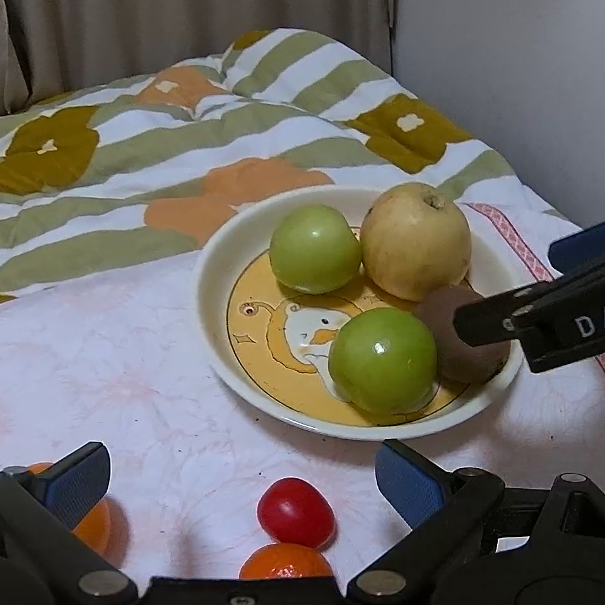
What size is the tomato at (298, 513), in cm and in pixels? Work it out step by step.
Physical span ~ 2.8 cm
Opposite edges: (274, 538), (320, 492)
Apparent span = sqrt((320 - 274)**2 + (538 - 492)**2) = 65 px
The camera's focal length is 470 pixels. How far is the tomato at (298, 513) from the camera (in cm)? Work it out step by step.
Depth = focal length * physical span / apparent span = 470 * 2.8 / 65 = 20.2 cm
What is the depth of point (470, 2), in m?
0.756
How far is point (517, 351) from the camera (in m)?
0.217
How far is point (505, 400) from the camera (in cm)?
23.7
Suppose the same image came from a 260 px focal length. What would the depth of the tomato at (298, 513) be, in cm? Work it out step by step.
Depth = focal length * physical span / apparent span = 260 * 2.8 / 65 = 11.2 cm
